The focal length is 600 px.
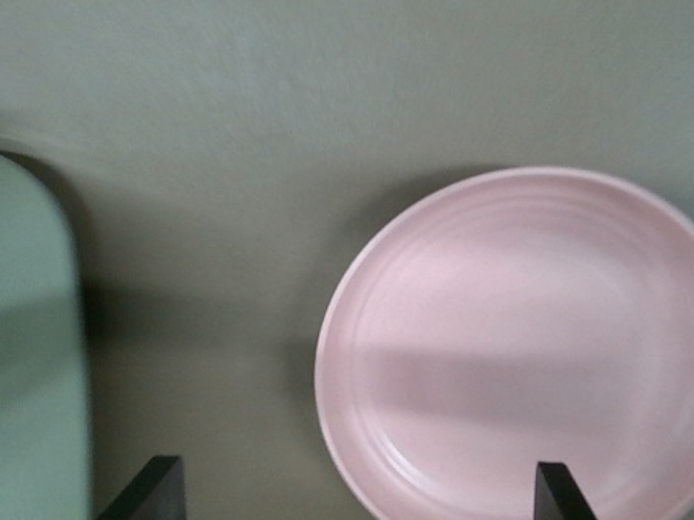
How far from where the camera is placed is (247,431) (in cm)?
31.0

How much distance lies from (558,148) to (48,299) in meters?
0.232

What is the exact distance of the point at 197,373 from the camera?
306 mm

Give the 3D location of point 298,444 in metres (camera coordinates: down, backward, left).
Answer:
(0.095, -0.309, 0.025)

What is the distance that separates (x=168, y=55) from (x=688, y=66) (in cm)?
23.3

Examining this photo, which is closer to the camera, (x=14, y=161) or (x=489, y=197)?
(x=489, y=197)

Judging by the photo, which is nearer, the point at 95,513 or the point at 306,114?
the point at 306,114

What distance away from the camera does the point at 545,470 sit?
0.139 metres

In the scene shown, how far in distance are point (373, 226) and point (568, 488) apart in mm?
171

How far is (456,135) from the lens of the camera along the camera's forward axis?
0.886 feet

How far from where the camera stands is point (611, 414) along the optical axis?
28.7cm

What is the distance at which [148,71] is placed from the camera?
0.278 meters

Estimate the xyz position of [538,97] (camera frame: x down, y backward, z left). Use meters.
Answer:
(-0.073, -0.263, -0.086)

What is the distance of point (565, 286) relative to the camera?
277mm

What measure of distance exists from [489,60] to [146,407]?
0.784ft

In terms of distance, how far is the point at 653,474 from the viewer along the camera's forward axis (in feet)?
0.950

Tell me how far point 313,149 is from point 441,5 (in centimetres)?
8.5

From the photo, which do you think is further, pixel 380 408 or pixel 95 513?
pixel 95 513

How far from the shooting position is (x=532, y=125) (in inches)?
10.46

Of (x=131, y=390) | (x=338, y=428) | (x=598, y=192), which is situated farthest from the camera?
(x=131, y=390)

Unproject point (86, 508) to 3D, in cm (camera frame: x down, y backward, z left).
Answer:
(12.5, -30.7, 13.0)

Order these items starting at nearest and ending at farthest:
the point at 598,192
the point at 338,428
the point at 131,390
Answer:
the point at 598,192 → the point at 338,428 → the point at 131,390

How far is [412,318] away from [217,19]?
0.534 ft
